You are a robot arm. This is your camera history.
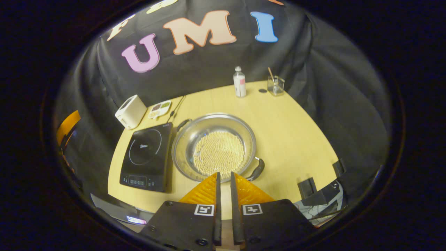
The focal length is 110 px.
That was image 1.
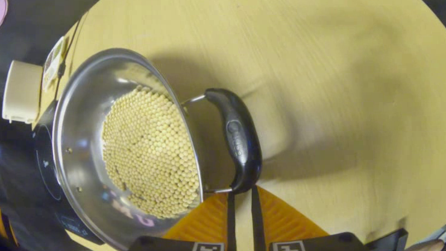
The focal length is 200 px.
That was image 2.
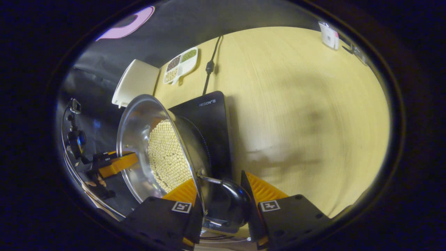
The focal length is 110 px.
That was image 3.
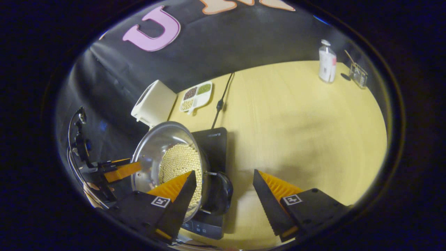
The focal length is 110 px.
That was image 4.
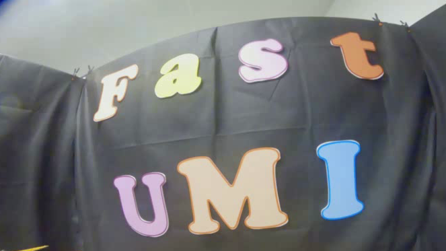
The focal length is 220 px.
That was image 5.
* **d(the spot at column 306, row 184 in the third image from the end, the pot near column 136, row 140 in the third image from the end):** 396mm
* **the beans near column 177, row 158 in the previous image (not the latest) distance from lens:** 271mm
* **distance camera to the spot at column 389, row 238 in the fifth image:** 527mm
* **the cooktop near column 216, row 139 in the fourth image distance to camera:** 263mm
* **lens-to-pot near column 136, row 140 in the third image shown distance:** 223mm
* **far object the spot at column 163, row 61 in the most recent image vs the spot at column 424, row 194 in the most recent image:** the spot at column 163, row 61 in the most recent image
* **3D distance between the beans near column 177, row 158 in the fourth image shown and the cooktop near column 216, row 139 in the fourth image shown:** 122mm
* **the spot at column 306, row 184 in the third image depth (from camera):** 138mm
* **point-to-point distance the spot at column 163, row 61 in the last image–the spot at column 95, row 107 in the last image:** 472mm
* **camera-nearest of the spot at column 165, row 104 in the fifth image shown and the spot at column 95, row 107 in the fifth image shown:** the spot at column 165, row 104 in the fifth image shown
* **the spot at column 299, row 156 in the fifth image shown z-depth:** 714mm
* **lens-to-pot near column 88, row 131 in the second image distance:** 268mm
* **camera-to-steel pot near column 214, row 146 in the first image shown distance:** 405mm
